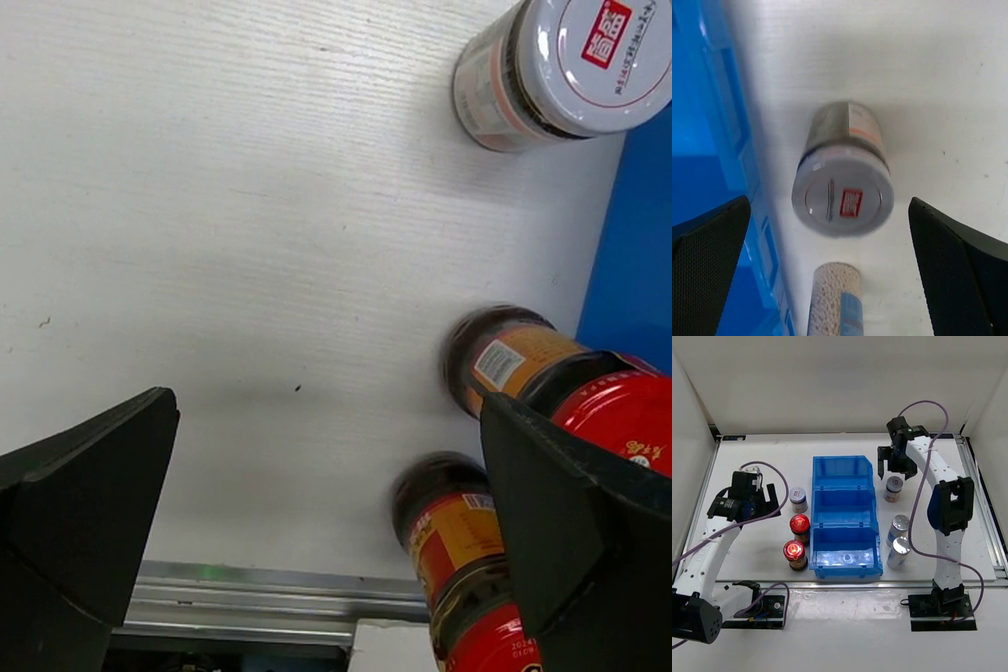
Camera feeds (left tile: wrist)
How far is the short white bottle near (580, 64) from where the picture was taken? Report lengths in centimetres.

Its depth is about 18.9 centimetres.

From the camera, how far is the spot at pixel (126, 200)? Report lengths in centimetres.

Close to 27.8 centimetres.

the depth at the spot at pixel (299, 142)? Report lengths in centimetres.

About 27.8 centimetres from the camera.

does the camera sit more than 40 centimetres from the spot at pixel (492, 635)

Nope

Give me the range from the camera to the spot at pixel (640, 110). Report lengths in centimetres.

The depth is 19.4 centimetres.

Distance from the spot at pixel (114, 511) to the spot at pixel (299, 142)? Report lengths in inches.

Roughly 8.4 inches.

